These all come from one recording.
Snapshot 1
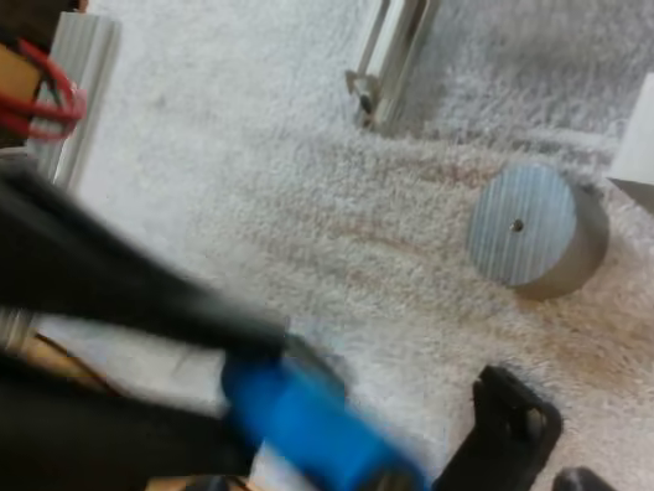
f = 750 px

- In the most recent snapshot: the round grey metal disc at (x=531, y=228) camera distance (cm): 29.8
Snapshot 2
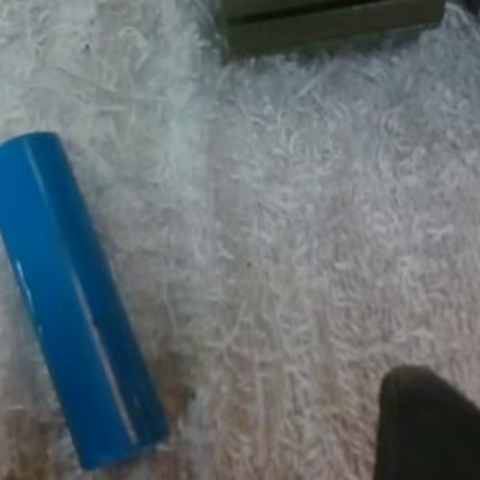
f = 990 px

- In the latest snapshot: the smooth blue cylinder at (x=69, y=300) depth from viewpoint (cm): 18.9
